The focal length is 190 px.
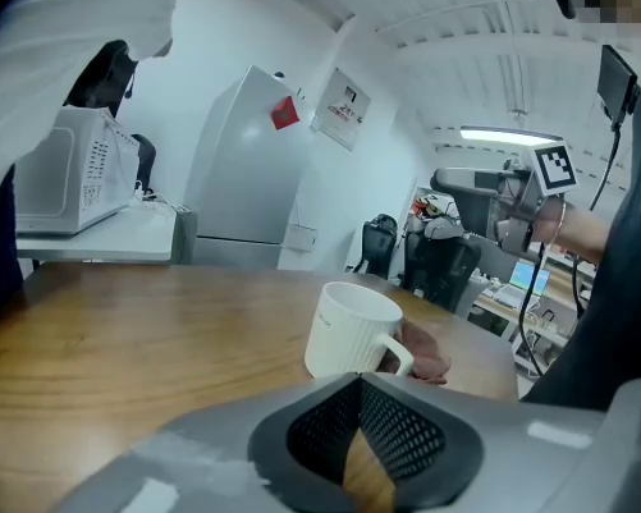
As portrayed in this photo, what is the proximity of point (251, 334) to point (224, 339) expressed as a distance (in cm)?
3.6

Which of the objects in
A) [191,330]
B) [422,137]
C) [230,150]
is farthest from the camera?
[422,137]

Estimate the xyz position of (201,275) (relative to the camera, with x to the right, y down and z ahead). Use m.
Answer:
(-0.244, 0.036, 0.372)

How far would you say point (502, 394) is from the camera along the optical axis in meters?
0.188

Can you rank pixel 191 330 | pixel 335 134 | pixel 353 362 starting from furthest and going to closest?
pixel 335 134 → pixel 191 330 → pixel 353 362

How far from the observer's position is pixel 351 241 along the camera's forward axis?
7.039 ft

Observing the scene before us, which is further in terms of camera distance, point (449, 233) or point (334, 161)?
point (334, 161)

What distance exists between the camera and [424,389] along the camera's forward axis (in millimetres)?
70

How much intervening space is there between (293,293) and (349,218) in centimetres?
171.5

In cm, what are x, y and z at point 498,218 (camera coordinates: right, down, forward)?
(22.3, -5.5, 18.4)

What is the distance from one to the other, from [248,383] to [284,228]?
1.093 meters

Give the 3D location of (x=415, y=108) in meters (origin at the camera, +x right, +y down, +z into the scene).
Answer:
(1.214, -2.089, 2.119)

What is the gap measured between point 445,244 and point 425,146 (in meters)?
2.499

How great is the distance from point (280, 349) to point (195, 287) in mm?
205

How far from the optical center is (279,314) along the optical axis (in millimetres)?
315

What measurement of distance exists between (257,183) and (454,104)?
2.579 meters

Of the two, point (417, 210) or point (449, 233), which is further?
point (417, 210)

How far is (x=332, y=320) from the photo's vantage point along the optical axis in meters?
0.179

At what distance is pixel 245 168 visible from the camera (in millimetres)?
913

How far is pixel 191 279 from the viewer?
0.342 meters

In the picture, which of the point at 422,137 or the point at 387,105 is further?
the point at 422,137

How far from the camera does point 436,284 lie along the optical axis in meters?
1.042

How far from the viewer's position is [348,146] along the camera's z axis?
1.687 meters
